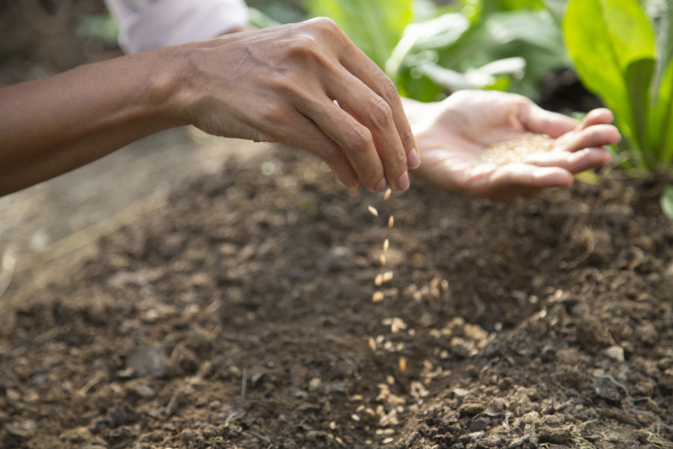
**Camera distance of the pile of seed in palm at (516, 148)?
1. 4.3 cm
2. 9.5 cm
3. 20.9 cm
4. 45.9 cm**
4.

